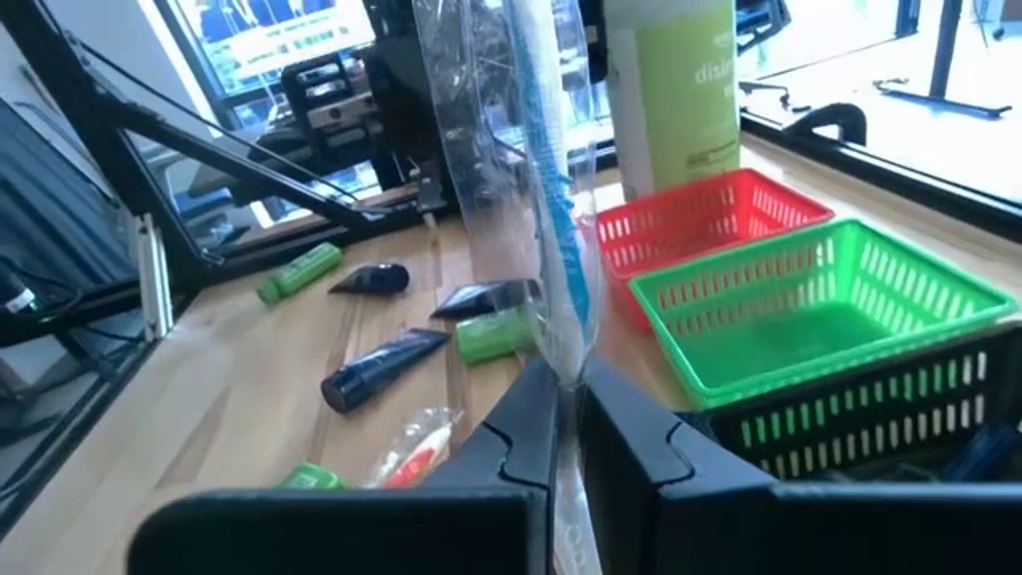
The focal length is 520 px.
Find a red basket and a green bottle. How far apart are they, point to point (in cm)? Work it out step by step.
Red basket: at (736, 208), depth ~ 43.0 cm
Green bottle: at (321, 261), depth ~ 58.2 cm
Gap in the image plane ~ 40.4 cm
Depth gap = 58.2 - 43.0 = 15.2 cm
Total distance = sqrt(gap in the image plane**2 + depth gap**2) = sqrt(40.4**2 + 15.2**2) = 43.2 cm
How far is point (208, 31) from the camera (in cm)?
302.1
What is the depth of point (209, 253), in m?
0.650
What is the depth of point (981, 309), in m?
0.247
